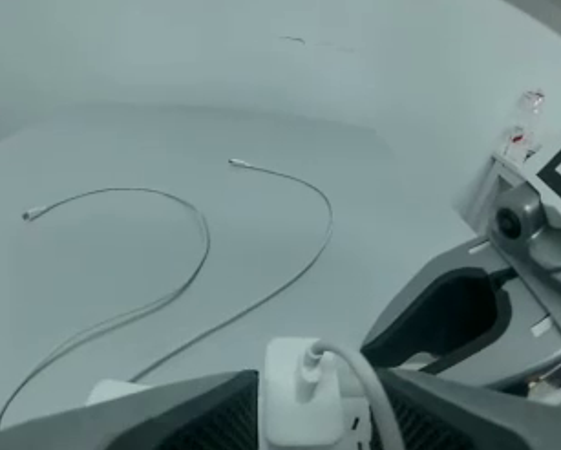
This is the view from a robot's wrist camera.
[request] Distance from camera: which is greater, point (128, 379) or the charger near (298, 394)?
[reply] point (128, 379)
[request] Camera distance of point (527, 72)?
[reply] 75.3 centimeters
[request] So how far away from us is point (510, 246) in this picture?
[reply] 11.6 centimeters
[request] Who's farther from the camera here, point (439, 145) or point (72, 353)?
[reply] point (439, 145)
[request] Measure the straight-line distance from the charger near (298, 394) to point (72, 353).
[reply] 18.4 centimeters
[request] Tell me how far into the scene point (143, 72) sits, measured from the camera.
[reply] 88.0 centimeters
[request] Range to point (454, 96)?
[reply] 85.6 centimeters
